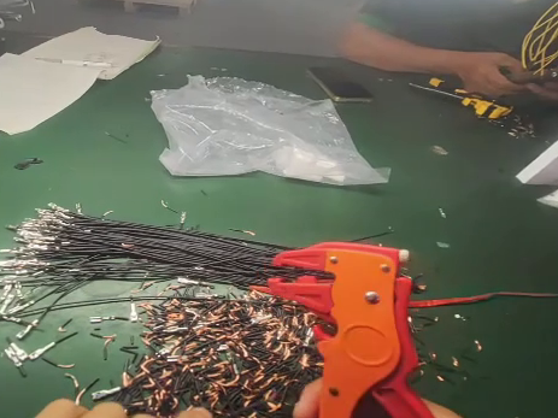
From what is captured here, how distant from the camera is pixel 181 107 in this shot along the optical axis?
0.44m

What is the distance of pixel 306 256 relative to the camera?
22.8cm

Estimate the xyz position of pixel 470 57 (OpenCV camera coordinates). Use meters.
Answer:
(0.334, -0.356, 0.682)

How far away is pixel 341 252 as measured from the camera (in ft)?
0.72

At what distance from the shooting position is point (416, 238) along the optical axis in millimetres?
417

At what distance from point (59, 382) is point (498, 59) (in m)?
0.83

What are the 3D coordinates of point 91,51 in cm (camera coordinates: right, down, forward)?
(-34.0, -38.2, 60.7)

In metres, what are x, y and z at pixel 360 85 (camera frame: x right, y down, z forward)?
(0.152, -0.311, 0.708)

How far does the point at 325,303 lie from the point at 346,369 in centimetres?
3.9

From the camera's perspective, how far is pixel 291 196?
431mm

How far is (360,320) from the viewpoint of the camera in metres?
0.21

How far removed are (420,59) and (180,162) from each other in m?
0.57

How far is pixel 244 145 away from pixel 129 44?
45.7cm

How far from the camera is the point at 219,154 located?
413mm

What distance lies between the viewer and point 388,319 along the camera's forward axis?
208 millimetres

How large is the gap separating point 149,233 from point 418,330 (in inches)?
9.33

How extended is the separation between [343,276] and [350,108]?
497 millimetres

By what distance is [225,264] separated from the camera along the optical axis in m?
0.33
